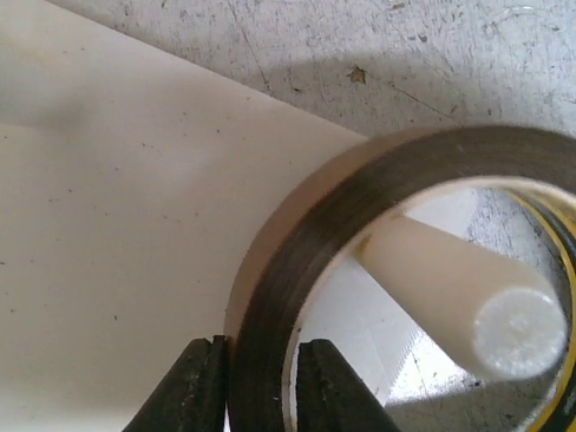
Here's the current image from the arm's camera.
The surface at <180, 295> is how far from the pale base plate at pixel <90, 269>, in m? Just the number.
0.023

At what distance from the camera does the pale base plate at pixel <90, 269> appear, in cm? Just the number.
11.0

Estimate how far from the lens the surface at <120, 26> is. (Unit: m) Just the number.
0.111

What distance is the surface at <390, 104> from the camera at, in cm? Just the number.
11.8

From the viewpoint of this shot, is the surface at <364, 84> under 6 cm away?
no

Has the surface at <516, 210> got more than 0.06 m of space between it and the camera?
yes

